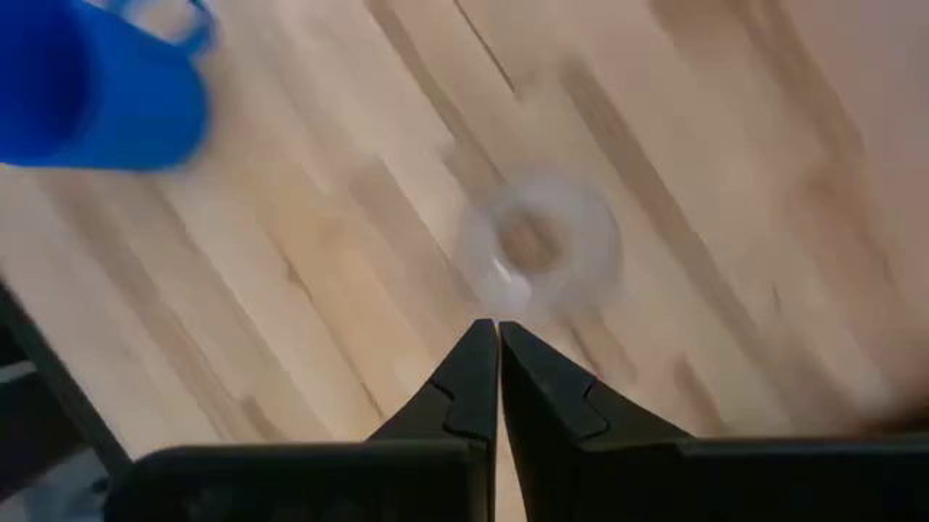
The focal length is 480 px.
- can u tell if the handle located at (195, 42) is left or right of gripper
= left
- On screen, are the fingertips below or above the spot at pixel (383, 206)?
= below
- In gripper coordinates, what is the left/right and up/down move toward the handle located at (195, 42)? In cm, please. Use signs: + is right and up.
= (-17.3, 8.1)
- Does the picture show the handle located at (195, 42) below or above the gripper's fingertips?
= above
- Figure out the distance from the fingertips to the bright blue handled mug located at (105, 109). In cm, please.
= 22.4
